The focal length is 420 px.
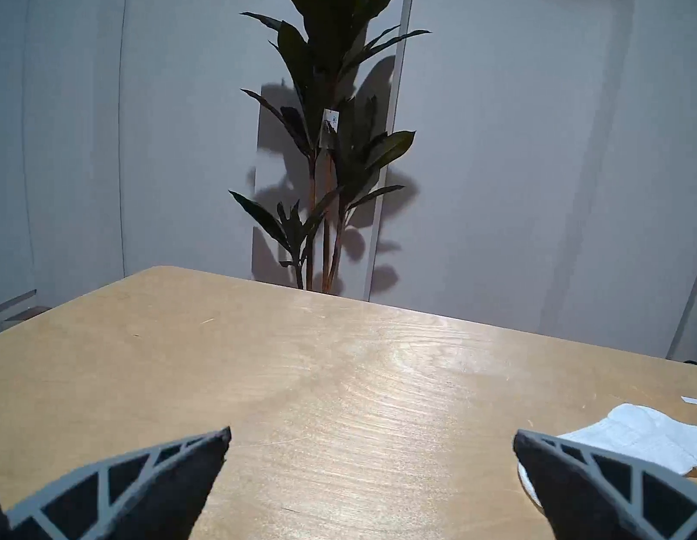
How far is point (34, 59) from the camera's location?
5.817ft

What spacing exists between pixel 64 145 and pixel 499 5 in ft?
6.399

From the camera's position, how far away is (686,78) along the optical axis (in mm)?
1310

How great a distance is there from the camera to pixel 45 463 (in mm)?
218

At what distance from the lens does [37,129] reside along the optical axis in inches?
73.47

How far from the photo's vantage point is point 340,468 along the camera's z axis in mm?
245

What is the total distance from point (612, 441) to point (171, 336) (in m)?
0.388

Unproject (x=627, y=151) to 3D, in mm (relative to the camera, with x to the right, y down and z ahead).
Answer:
(1007, -452, 1423)

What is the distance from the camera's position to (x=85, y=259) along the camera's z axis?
2.024m

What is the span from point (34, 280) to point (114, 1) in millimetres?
1429

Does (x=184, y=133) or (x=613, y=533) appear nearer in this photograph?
(x=613, y=533)

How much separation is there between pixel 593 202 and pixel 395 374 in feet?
4.847

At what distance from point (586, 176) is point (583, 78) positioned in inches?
15.15

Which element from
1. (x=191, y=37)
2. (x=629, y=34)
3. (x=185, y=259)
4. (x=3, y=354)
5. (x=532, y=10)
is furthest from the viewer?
(x=185, y=259)

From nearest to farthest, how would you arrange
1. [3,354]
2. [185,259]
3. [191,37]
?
[3,354]
[191,37]
[185,259]

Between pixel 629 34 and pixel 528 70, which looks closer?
pixel 629 34

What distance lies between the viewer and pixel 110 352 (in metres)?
0.349

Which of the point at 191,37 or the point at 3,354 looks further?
the point at 191,37

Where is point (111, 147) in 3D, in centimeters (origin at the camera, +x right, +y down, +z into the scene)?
(-112.3, -59.0, 197.6)

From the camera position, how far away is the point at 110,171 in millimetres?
2003

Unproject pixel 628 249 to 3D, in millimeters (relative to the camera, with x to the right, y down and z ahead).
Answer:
(1075, -98, 1506)

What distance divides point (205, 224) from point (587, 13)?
185.9 centimetres

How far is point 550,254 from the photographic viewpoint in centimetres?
174.7
